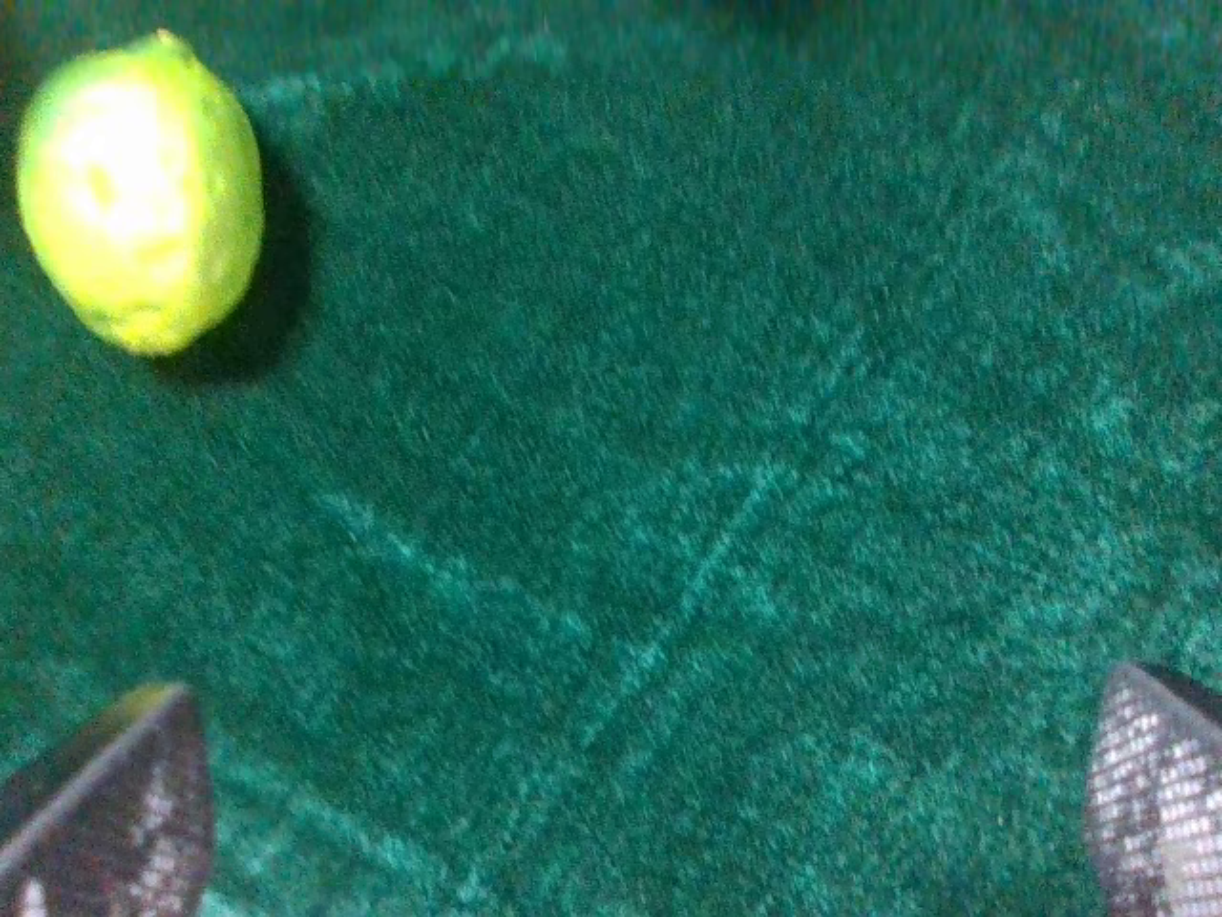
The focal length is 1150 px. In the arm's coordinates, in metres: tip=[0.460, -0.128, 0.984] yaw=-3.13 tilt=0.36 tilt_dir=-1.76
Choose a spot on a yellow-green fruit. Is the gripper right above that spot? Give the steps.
Yellow-green fruit: pixel (138, 151)
Where the gripper would land: (559, 528)
Offset right in the image: about -0.114 m
Offset up in the image: about 0.107 m
Image right, in the arm's axes = (cos(yaw), sin(yaw)) = (cos(-3.13), sin(-3.13)) = (-1.000, -0.012)
Image up, in the arm's axes = (-sin(yaw), cos(yaw)) = (0.012, -1.000)
Move = offset right * image right + offset up * image up = -0.114 * (-1.000, -0.012) + 0.107 * (0.012, -1.000) = (0.115, -0.106) m
Goal = tip + move = (0.460, -0.128) + (0.115, -0.106) = (0.575, -0.234) m
Length of the move = sqrt(0.115^2 + (-0.106)^2) = 0.156 m
Lined up (within 0.02 m)? 0.156 >= 0.02, so no
